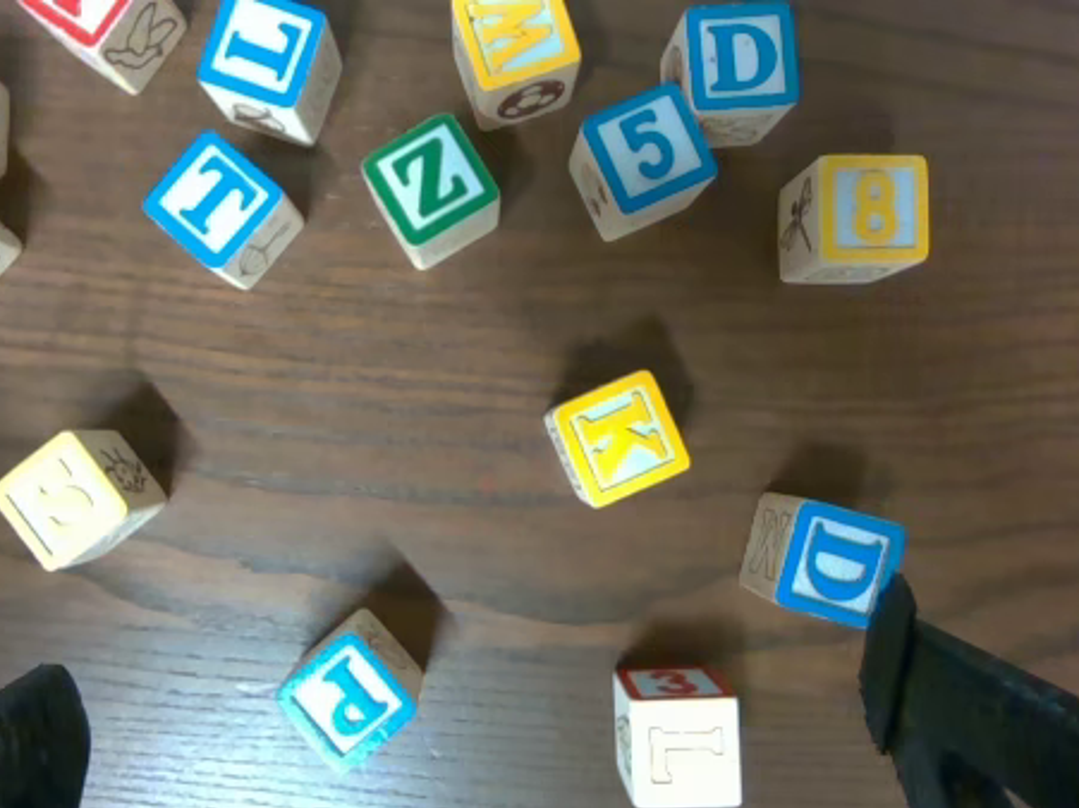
Q: The yellow block at (616,433) less wide than 7cm? Answer yes or no.
A: Yes.
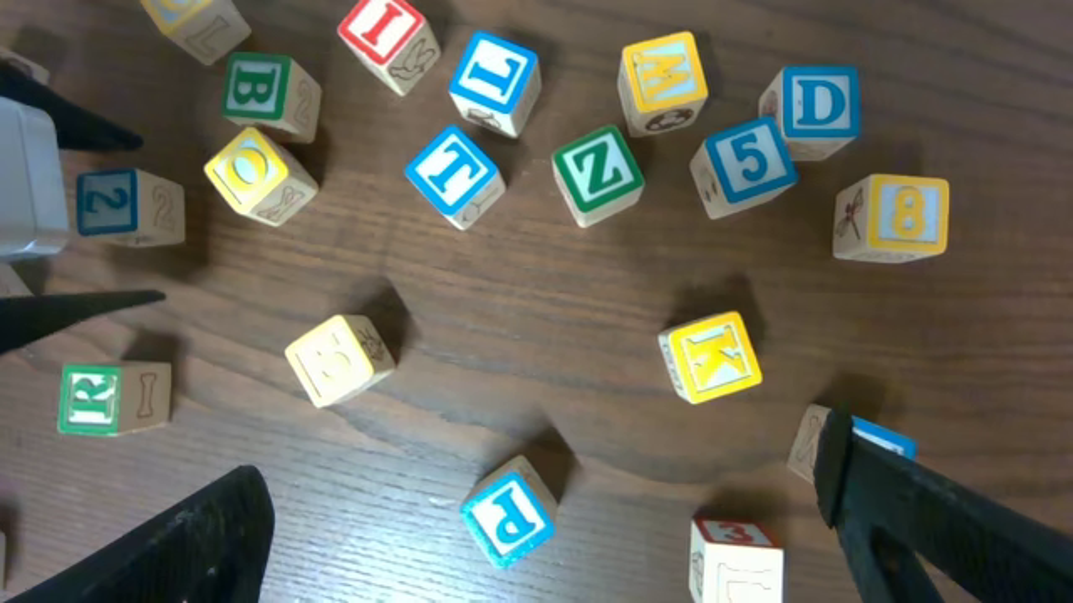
Q: The cube at (743,170) less wide than 2.1cm? Answer yes or no.
A: No.
